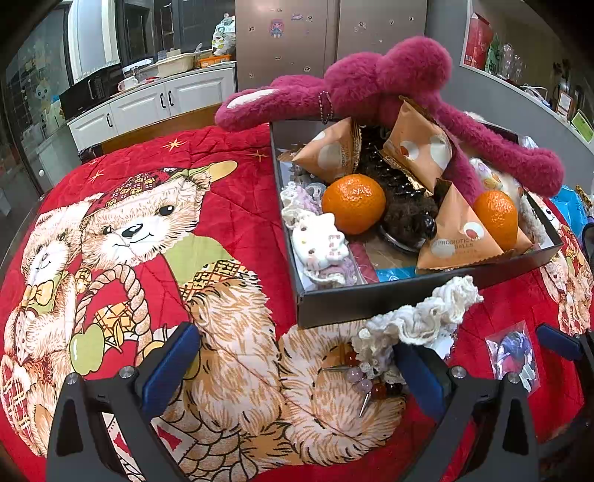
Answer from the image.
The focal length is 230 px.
1. What's the camera depth reading for the spot at x=284, y=258? In centimetres, please.
About 13.7 cm
2. I'd like the distance from the camera to the spot at x=465, y=227. In centimetres, please.
About 9.1 cm
3. in the picture how much farther away the spot at x=387, y=168 is than the spot at x=426, y=124
In centimetres, please.
About 3.8 cm
